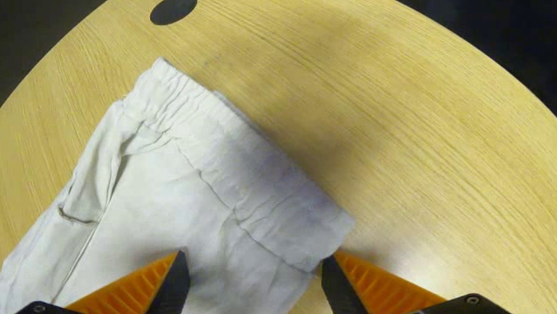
| depth at the waist @ (x=245, y=159) | 18 cm. |
| depth at the surface at (x=62, y=245) | 17 cm. |
| depth at the surface at (x=68, y=228) | 17 cm. |
| depth at the surface at (x=199, y=154) | 18 cm. |
| depth at the surface at (x=44, y=99) | 24 cm. |
| depth at the surface at (x=375, y=121) | 19 cm. |
| dist the waist @ (x=245, y=159) to the surface at (x=375, y=121) | 10 cm. |
| shallower of the surface at (x=255, y=5) and the surface at (x=405, y=110) | The surface at (x=405, y=110). |
